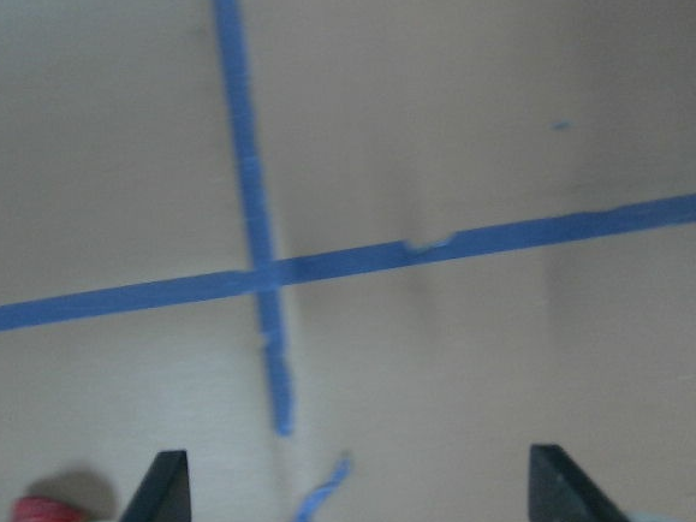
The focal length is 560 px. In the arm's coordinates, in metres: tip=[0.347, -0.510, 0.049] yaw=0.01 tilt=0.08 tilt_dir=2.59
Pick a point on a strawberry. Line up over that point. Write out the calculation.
Strawberry: at (40, 518)
Spot straight below the gripper: (355, 400)
Error right in the picture ≈ -0.125 m
Error up in the picture ≈ -0.047 m
Picture right, in the arm's axes = (cos(yaw), sin(yaw)) = (cos(0.01), sin(0.01)) = (1.000, 0.010)
Picture up, in the arm's axes = (-sin(yaw), cos(yaw)) = (-0.010, 1.000)
Move = error right · picture right + error up · picture up = -0.125 · (1.000, 0.010) + (-0.047) · (-0.010, 1.000) = (-0.125, -0.048) m
Goal = tip + move = (0.347, -0.510) + (-0.125, -0.048) = (0.222, -0.558) m
Length of the move = √((-0.125)² + (-0.048)²) = 0.134 m
Lined up before moving (within 0.02 m)? 0.134 ≥ 0.02, so no
